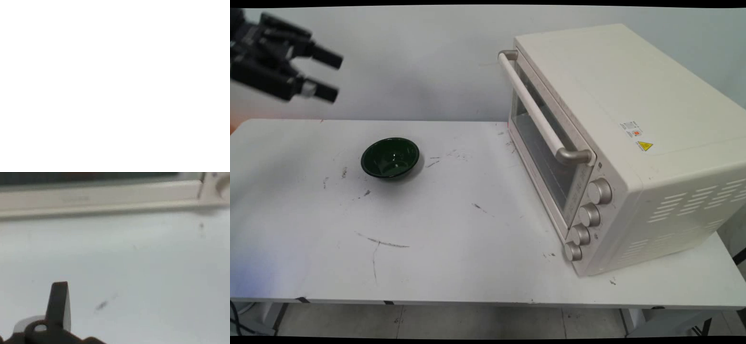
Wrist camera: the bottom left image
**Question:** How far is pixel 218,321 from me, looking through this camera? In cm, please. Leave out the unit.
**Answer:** 64

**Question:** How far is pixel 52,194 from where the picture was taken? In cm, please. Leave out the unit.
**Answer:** 66

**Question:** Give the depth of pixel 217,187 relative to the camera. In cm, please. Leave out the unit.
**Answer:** 67

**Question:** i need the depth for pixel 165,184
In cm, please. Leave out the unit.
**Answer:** 66

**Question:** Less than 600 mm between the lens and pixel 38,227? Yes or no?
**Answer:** no

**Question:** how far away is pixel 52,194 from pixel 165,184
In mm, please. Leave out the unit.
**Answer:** 178

